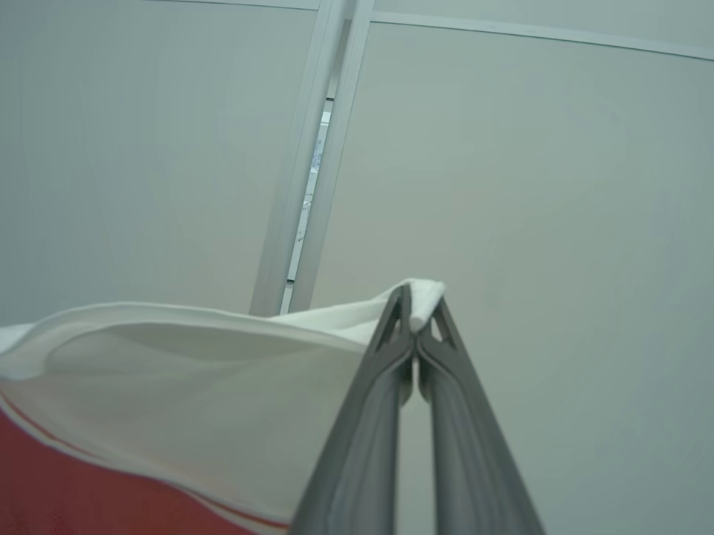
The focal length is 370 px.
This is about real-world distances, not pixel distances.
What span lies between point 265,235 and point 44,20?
0.611 m

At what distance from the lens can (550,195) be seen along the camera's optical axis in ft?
1.650

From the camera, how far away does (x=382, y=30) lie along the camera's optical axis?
57.7 centimetres

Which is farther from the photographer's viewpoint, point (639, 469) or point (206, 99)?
point (206, 99)

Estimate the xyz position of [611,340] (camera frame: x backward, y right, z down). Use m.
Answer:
(-0.468, 0.352, 0.102)

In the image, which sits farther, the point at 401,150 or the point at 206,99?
the point at 206,99

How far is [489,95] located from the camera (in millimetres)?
534

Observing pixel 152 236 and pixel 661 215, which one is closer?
pixel 661 215

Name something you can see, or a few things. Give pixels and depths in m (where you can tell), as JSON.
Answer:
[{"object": "metal post", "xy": [314, 148], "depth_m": 0.583}, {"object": "garment", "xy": [189, 386]}]

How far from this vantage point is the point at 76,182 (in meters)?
0.657

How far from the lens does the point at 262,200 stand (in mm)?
590

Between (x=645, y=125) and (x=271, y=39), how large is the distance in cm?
59.9

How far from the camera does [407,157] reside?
0.551 metres

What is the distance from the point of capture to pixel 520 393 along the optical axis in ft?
1.600

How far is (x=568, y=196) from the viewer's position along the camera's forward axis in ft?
1.630

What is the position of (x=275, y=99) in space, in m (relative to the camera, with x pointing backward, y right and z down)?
(-0.602, -0.129, -0.270)

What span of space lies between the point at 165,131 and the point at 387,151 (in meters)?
0.370

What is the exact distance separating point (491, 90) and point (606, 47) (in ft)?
0.616
